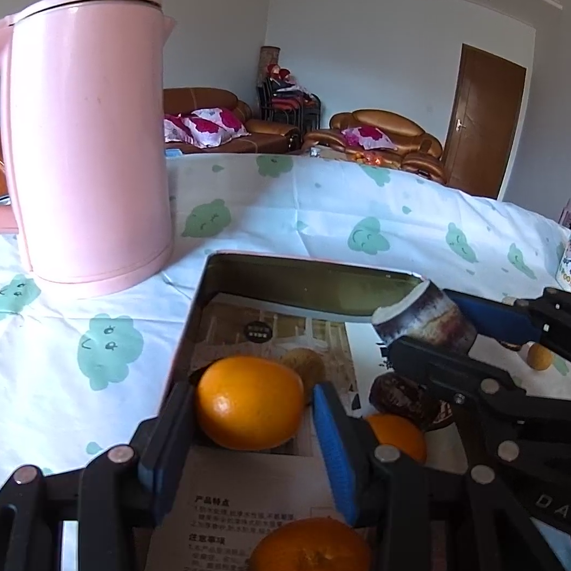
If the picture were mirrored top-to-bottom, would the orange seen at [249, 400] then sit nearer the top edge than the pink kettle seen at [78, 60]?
yes

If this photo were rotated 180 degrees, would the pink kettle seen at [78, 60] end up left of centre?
no

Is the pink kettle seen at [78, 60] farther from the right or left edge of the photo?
right

